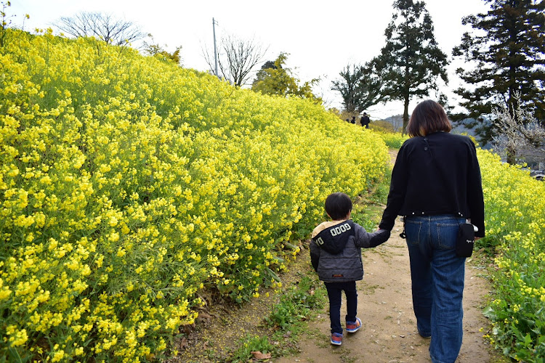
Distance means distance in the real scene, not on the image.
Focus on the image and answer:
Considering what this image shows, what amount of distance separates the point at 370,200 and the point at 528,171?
316cm

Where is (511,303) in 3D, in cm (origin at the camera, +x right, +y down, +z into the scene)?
(221, 113, 355)

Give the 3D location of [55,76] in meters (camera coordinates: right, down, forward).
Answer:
(-2.43, -1.18, 4.30)

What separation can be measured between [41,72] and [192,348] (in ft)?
11.3

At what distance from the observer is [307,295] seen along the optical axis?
13.8 feet

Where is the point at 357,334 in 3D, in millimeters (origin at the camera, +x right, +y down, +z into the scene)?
(799, 1432, 3584)

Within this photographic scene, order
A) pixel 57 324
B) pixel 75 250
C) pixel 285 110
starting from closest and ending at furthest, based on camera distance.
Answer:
1. pixel 57 324
2. pixel 75 250
3. pixel 285 110

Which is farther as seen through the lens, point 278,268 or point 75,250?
point 278,268

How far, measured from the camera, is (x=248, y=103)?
8.28 m

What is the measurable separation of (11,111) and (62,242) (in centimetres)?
118

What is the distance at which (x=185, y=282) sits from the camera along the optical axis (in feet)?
10.1

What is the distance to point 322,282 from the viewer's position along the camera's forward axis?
459 cm

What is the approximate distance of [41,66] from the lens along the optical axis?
4.37m

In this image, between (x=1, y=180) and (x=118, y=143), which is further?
(x=118, y=143)

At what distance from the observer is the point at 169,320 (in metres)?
2.46

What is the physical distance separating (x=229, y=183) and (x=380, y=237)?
5.70 ft

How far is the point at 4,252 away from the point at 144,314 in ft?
3.19

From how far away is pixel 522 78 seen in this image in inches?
988

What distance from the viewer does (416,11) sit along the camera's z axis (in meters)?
32.6

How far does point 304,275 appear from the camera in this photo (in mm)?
4727

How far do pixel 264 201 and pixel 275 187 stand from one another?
0.78ft

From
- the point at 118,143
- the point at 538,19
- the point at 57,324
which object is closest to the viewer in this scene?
the point at 57,324
